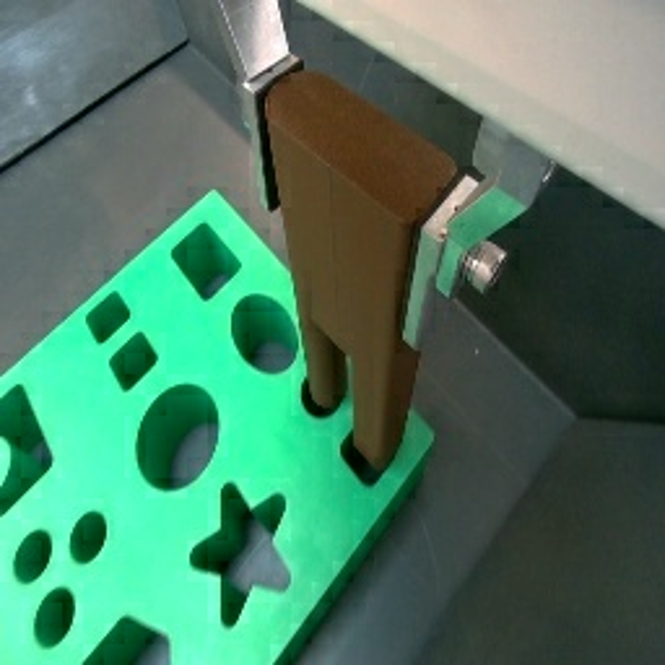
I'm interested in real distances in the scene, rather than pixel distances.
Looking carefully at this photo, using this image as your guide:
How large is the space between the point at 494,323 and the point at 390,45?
0.268 meters

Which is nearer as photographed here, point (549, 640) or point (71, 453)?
point (549, 640)

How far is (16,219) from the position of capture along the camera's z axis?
1.394 ft

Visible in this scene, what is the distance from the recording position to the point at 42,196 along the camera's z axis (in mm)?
436

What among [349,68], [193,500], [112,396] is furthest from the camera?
[349,68]

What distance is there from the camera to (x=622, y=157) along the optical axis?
62 mm

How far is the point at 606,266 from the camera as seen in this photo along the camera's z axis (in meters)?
0.227

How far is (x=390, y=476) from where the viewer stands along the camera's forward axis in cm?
23.4

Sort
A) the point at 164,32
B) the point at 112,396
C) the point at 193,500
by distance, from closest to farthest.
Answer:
the point at 193,500 < the point at 112,396 < the point at 164,32

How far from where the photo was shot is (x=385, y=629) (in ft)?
0.813

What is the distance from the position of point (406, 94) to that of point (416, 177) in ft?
0.672

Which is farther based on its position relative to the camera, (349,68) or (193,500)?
(349,68)

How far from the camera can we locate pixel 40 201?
0.433 m

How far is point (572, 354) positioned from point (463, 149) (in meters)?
0.128

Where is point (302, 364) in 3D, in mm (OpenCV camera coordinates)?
(-15, 16, 268)

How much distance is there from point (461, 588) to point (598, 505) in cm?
8.8

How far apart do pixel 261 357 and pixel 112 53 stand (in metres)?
0.384

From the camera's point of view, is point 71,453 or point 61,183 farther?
point 61,183

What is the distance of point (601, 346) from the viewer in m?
0.254

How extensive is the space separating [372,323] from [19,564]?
0.782ft

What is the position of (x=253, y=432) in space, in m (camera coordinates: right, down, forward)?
(-0.045, 0.047, 0.252)

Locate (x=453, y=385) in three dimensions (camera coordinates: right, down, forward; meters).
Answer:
(0.098, 0.031, 0.308)

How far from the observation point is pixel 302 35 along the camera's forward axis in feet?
1.168
